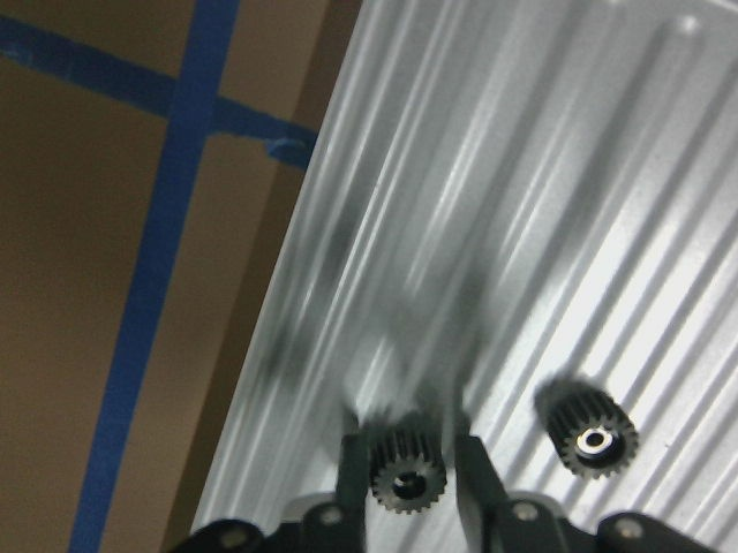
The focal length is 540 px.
Prompt: distance from camera to the point at (54, 463), in millimetres? Just the number.
Response: 166

Prompt: Find the depth of the point at (644, 112). (Unit: millimetres) Just the number.
Response: 129

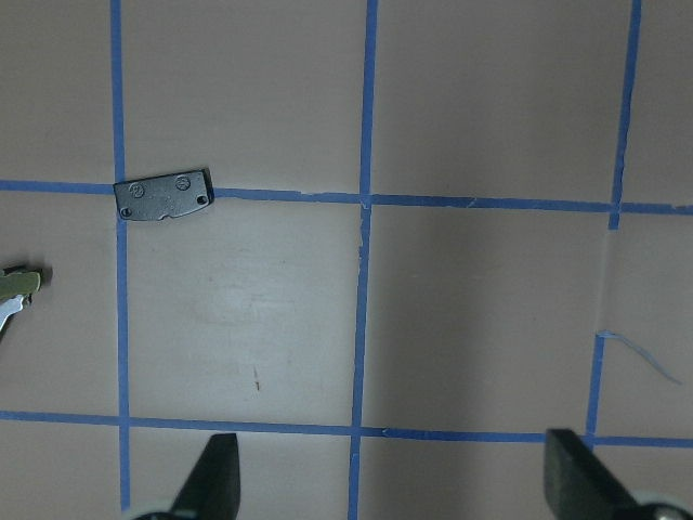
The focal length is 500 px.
Prompt: distance from camera to the point at (284, 426), in millimetres? Just the number.
Response: 520

Prompt: Find the depth of the point at (240, 219). (Unit: millimetres) Just the number.
Response: 493

